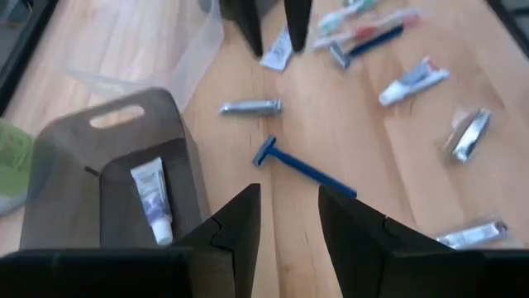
how far the blue razor at x=302, y=165 from gripper fingers
Tell me briefly. 176mm, roughly.
